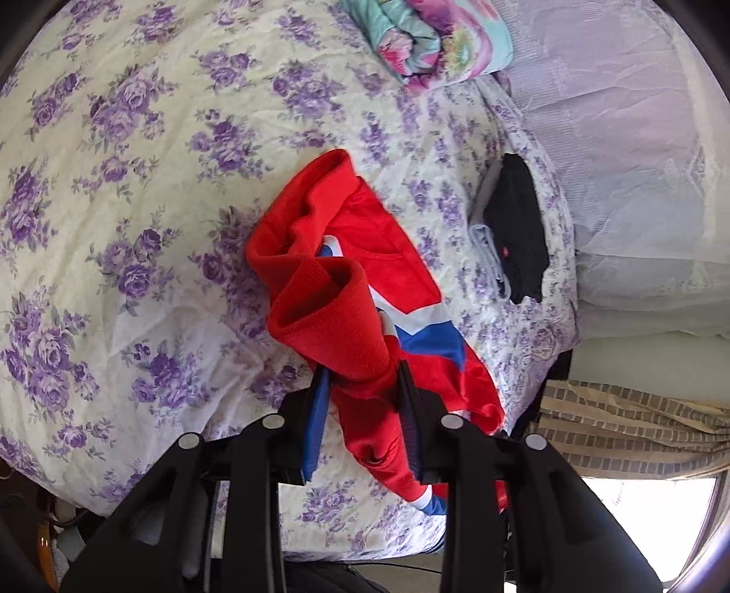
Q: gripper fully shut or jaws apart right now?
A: jaws apart, with fabric between them
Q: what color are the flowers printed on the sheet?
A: purple
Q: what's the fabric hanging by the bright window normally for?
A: covering the window, blocking light
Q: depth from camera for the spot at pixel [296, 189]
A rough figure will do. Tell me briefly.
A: Somewhere near 19 centimeters.
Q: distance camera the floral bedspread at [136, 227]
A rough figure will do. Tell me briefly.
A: Roughly 12 centimeters.
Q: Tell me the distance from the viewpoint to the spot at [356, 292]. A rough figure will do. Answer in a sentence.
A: It's roughly 10 centimeters from the lens.
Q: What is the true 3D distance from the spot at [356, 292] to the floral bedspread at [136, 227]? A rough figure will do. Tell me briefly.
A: About 14 centimeters.
